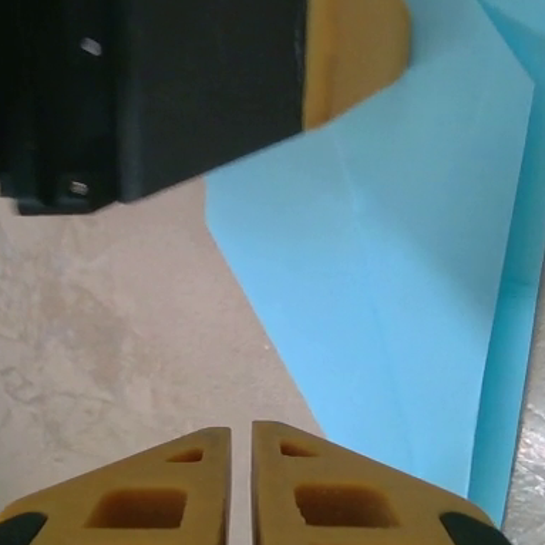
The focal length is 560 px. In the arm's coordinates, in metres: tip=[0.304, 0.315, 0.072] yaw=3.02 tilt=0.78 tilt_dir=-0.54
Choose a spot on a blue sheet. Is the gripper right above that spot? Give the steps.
Blue sheet: at (380, 236)
Going straight down, the gripper lands at: (413, 350)
Error right in the image ≈ -0.009 m
Error up in the image ≈ 0.027 m
Image right, in the arm's axes = (cos(yaw), sin(yaw)) = (cos(3.02), sin(3.02)) = (-0.993, 0.121)
Image up, in the arm's axes = (-sin(yaw), cos(yaw)) = (-0.121, -0.993)
Move = error right * image right + error up * image up = -0.009 * (-0.993, 0.121) + 0.027 * (-0.121, -0.993) = (0.006, -0.028) m
Target = tip + move = (0.304, 0.315) + (0.006, -0.028) = (0.310, 0.287) m
Distance to move = sqrt(0.006^2 + (-0.028)^2) = 0.029 m
Lined up (within 0.02 m)? 0.029 >= 0.02, so no
